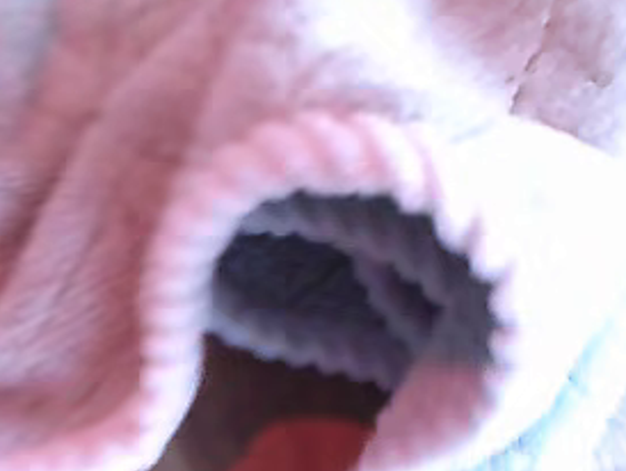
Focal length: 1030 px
From the viewpoint, the spot at x=158, y=170 is farther than the spot at x=330, y=62 by approximately 24 millimetres.
From the viewpoint of this photo, the spot at x=586, y=243 is 142 millimetres away.
Looking through the camera, the spot at x=195, y=291 is about 142 millimetres away.
